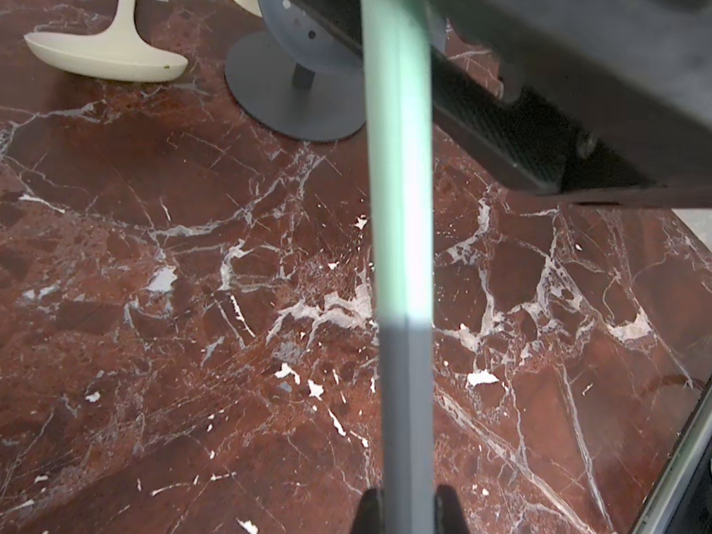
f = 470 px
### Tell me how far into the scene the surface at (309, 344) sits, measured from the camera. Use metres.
Roughly 0.348 metres.

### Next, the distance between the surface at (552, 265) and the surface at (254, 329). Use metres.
Somewhere around 0.294 metres.

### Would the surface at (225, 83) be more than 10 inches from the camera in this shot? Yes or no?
Yes.

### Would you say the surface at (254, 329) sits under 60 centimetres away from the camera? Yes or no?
Yes.

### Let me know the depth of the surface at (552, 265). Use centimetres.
I'd estimate 45.8 centimetres.

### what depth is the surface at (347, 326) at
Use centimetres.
Maybe 36.3 centimetres.

